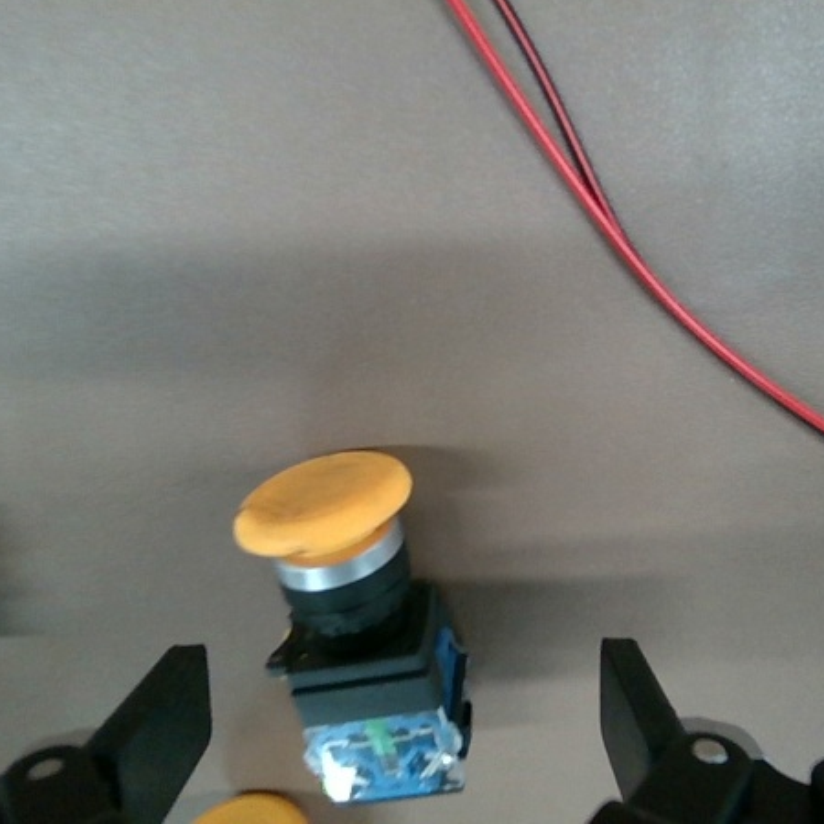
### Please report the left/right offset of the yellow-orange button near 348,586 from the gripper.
1 cm to the left

